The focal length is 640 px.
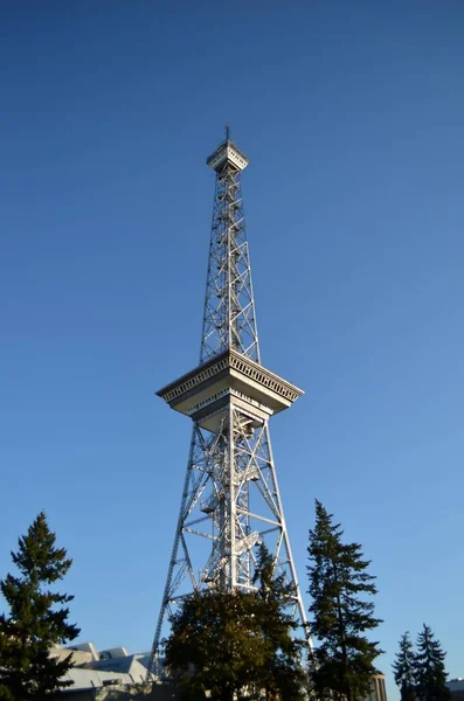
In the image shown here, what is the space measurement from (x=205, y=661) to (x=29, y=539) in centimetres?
1133

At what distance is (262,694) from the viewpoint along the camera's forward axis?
37031mm

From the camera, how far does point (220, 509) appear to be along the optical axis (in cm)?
5466

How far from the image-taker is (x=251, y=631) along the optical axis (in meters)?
33.4

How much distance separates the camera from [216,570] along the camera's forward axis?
48.7 meters

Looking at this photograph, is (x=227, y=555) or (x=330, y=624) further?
(x=227, y=555)

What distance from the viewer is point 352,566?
120 feet

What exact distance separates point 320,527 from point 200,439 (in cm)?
2259

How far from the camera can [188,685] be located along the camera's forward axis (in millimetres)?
32438

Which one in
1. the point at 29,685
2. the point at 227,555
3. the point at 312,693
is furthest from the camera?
the point at 227,555

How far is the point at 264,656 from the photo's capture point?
106ft

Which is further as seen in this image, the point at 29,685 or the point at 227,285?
the point at 227,285

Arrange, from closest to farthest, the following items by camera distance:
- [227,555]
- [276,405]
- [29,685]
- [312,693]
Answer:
1. [29,685]
2. [312,693]
3. [227,555]
4. [276,405]

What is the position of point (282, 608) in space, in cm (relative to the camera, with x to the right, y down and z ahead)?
(283, 1451, 3619)

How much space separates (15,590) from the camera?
109ft

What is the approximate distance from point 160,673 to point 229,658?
21.3 m

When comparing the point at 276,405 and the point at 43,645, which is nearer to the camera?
the point at 43,645

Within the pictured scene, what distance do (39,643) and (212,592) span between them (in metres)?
9.63

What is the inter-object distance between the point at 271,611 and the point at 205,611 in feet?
11.8

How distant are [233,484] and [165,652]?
18.5 meters

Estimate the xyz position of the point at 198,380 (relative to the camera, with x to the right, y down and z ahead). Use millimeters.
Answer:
(-3109, 2734, 58938)

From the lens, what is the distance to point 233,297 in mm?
65812

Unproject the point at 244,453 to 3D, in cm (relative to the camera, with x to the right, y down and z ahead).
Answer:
(114, 916, 5691)
